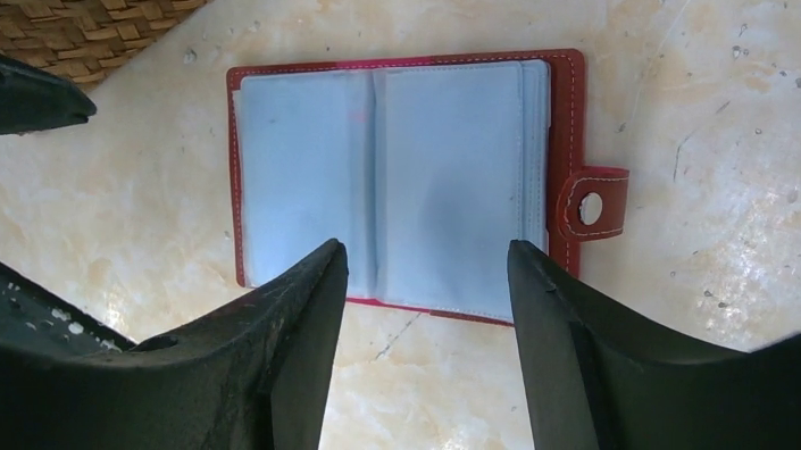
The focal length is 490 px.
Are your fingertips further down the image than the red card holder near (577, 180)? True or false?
True
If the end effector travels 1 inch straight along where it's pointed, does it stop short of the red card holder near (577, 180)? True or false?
False
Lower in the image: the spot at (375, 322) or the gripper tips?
The spot at (375, 322)
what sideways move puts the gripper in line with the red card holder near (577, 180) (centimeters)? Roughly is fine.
right 4
